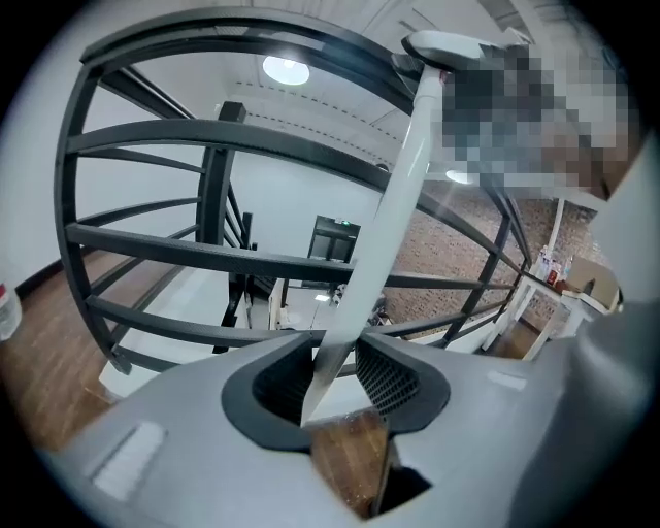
distance from camera to point (344, 252) ... 259.4 inches
pixel of the railing ... (205, 139)
